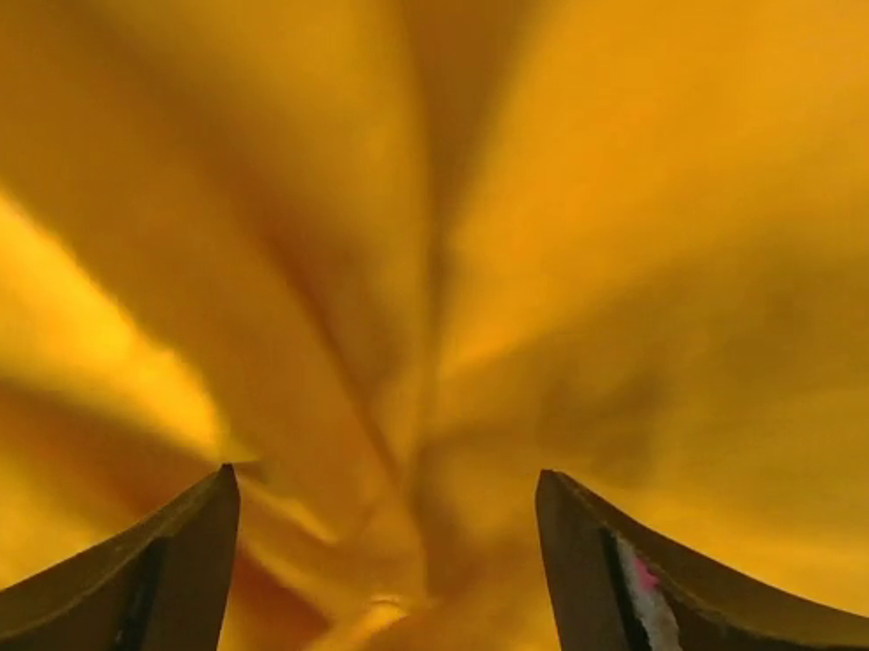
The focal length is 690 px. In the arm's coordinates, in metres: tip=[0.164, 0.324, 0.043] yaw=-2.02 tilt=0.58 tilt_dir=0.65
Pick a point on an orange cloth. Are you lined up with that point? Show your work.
Orange cloth: at (405, 240)
Spot straight below the gripper: (439, 425)
Error right in the picture: about -0.008 m
Error up in the picture: about 0.047 m
Picture right, in the arm's axes = (cos(yaw), sin(yaw)) = (cos(-2.02), sin(-2.02)) = (-0.434, -0.901)
Picture up, in the arm's axes = (-sin(yaw), cos(yaw)) = (0.901, -0.434)
Move = error right * picture right + error up * picture up = -0.008 * (-0.434, -0.901) + 0.047 * (0.901, -0.434) = (0.046, -0.013) m
Goal = tip + move = (0.164, 0.324) + (0.046, -0.013) = (0.210, 0.311) m
Distance to move = sqrt(0.046^2 + (-0.013)^2) = 0.048 m
Lined up (within 0.02 m)? 0.048 >= 0.02, so no
